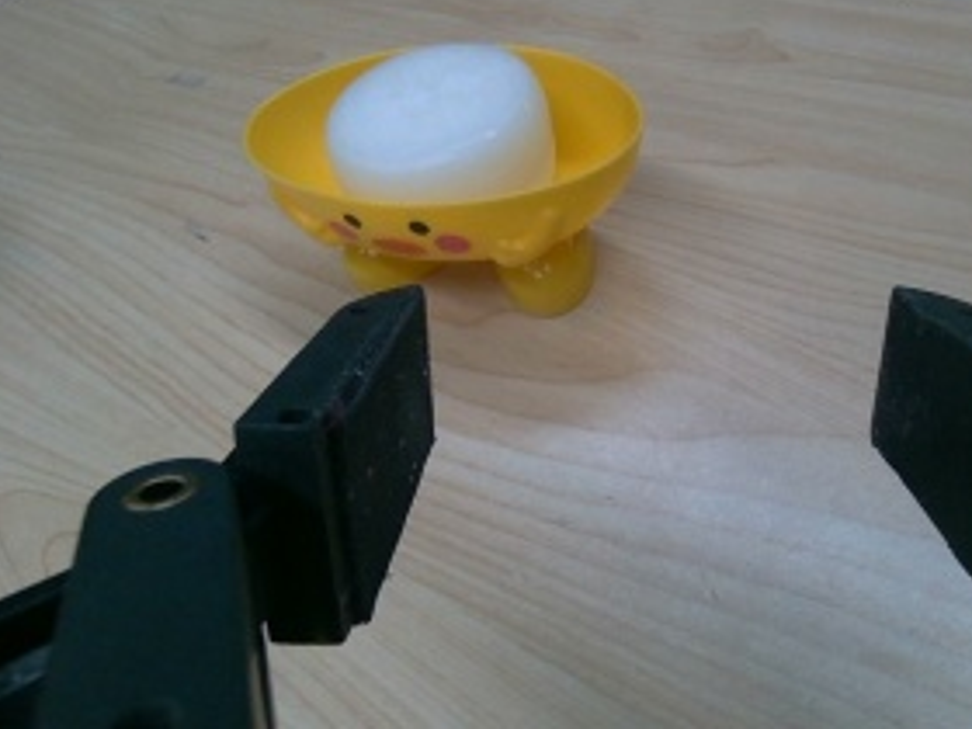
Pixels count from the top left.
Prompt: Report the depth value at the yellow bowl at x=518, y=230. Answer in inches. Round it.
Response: I'd say 8 inches.

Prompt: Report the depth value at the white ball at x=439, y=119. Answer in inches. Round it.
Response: I'd say 8 inches.

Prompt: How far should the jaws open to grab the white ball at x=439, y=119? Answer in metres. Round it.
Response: Somewhere near 0.06 metres.

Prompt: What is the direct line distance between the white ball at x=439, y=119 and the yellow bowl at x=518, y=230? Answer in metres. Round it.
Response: Roughly 0.04 metres.

